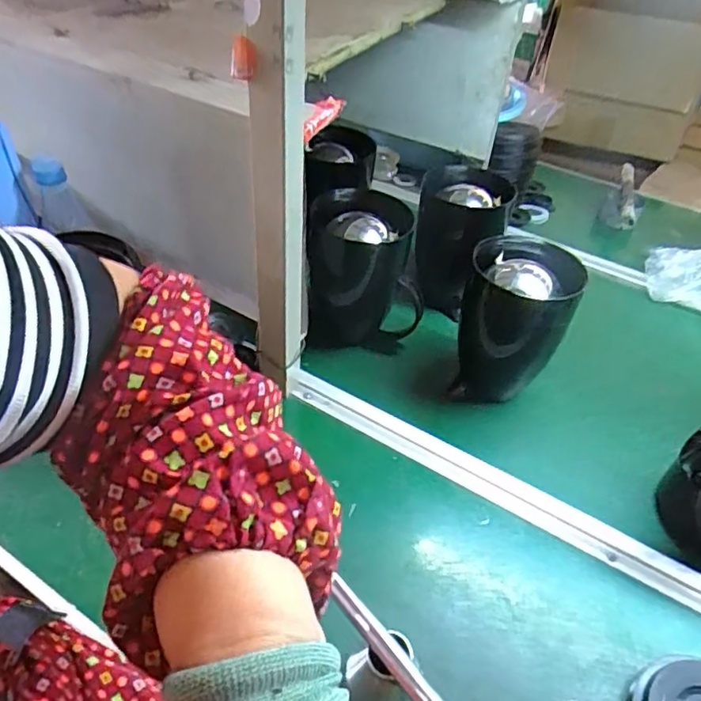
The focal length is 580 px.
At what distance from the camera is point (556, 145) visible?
1.710 m

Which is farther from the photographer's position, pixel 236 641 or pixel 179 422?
pixel 179 422

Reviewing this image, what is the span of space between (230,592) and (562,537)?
1.625ft

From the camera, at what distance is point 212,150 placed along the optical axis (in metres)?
0.615

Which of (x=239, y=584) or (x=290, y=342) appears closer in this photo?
(x=239, y=584)

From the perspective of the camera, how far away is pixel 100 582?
21.53 inches

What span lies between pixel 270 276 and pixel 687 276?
2.240 ft

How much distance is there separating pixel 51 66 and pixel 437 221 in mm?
550

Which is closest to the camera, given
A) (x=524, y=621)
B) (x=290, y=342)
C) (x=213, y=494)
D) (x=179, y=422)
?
(x=213, y=494)

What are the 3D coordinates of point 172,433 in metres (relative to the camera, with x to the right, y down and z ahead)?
(-0.078, 0.036, 0.256)

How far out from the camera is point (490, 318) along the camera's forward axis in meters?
0.677

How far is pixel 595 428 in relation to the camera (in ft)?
2.397

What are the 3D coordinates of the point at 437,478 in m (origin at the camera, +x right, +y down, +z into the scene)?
(0.098, 0.145, 0.658)

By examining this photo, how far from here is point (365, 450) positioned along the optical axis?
0.672 m

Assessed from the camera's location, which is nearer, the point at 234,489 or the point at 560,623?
the point at 234,489

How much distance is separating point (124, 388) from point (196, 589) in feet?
0.332

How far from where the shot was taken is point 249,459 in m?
0.243

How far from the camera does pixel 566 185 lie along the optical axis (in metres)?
1.273

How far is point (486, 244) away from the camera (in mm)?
708

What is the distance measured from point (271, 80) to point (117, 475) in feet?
1.167

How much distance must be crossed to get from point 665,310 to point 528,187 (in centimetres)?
40.0

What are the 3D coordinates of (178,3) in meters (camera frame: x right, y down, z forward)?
(-0.219, -0.442, 0.741)

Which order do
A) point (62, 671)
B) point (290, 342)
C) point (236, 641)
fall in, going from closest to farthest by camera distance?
point (236, 641), point (62, 671), point (290, 342)
